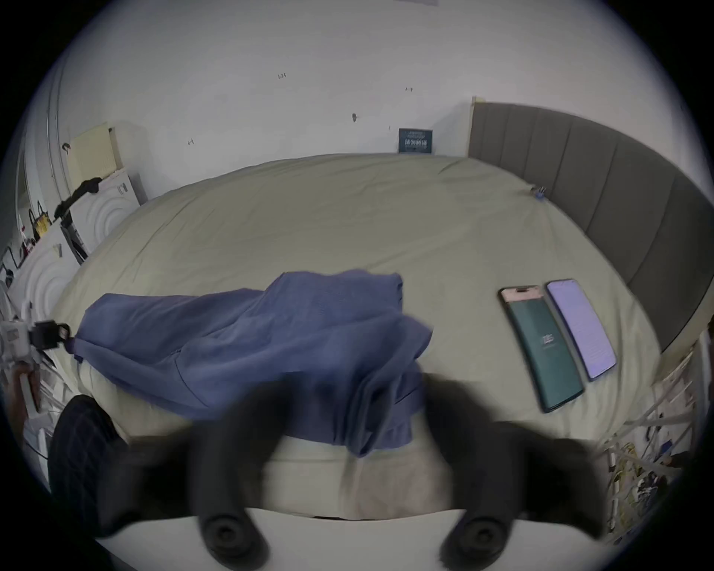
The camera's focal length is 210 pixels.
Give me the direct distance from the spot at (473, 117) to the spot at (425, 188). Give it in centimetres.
approx. 73.1 centimetres

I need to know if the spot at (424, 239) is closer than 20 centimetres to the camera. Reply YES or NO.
NO

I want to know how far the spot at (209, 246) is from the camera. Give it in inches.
approx. 13.4 inches

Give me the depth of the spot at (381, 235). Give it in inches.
approx. 12.7 inches

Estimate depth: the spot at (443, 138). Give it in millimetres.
approx. 878 millimetres

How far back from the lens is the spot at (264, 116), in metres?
approx. 0.790 metres

